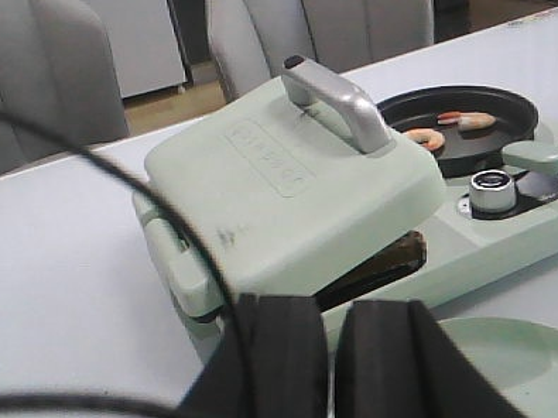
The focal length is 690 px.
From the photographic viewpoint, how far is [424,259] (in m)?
0.465

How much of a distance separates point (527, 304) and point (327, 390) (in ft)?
1.438

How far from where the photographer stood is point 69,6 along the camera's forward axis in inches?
64.67

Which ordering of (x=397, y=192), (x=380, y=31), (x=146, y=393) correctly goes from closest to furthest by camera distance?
(x=397, y=192)
(x=146, y=393)
(x=380, y=31)

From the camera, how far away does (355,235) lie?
1.398ft

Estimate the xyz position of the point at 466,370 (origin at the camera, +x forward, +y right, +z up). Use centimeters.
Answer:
(8.9, 2.4, -2.1)

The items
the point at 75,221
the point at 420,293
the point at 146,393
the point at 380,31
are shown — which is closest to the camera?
the point at 420,293

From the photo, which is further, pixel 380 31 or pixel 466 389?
pixel 380 31

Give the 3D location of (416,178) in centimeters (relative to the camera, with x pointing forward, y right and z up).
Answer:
(43.2, 8.7, 1.9)

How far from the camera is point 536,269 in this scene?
529 millimetres

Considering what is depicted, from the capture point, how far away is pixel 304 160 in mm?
494

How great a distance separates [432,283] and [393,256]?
1.37 inches

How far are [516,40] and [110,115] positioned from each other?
1055 mm

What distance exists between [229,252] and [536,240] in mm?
219

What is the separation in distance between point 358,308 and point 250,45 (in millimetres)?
1325

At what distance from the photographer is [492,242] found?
0.472m

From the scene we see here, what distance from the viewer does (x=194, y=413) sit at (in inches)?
3.11

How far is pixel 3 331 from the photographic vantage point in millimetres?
600

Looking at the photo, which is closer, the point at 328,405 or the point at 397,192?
the point at 328,405

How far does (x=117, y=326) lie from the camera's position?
0.573 meters

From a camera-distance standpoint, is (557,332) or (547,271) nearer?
(557,332)

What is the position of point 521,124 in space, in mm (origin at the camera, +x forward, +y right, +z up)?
(609, 219, 76)

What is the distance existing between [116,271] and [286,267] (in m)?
0.273
